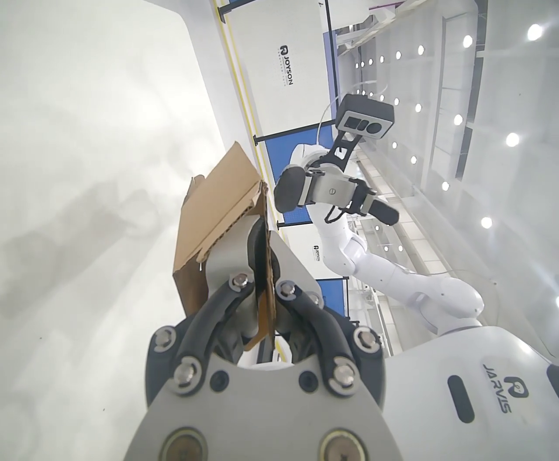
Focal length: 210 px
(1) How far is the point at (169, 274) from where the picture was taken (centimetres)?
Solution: 34.3 centimetres
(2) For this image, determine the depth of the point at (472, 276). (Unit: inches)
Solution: 156.4 inches
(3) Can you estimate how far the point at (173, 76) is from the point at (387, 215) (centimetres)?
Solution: 45.6 centimetres
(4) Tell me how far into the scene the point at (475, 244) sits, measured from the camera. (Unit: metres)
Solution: 3.940 metres
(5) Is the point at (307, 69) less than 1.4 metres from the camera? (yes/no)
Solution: No
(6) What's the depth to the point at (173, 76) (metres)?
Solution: 0.390 metres
